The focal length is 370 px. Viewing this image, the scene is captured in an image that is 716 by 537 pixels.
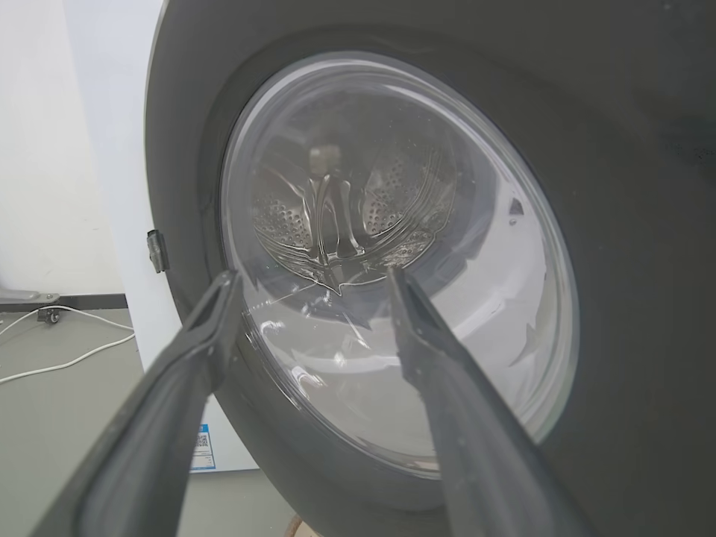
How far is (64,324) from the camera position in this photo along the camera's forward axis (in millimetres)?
963

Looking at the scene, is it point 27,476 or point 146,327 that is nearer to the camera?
point 146,327

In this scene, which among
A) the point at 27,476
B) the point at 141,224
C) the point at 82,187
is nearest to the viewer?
the point at 141,224

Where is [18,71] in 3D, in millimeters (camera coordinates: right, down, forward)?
(-793, -462, 744)

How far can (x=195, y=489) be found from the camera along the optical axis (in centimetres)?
59.4

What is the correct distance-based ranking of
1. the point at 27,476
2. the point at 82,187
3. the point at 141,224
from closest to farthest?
1. the point at 141,224
2. the point at 27,476
3. the point at 82,187

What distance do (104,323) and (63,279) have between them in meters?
0.182

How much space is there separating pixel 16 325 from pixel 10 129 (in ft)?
1.793

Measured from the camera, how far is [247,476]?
62.4 cm

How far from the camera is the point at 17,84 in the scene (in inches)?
29.72

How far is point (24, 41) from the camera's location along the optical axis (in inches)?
28.37

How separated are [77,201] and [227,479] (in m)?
0.803

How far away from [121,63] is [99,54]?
22mm

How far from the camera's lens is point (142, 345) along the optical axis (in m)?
0.471

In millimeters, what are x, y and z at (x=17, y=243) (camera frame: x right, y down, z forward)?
(-946, -68, 911)

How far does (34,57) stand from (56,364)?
2.405ft

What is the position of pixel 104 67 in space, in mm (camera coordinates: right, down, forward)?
(-251, -199, 329)

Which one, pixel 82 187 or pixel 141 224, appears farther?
pixel 82 187

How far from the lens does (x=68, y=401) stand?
73.6 centimetres

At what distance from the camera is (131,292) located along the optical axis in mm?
435

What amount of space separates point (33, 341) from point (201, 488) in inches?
27.53

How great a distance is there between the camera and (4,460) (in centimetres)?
60.1
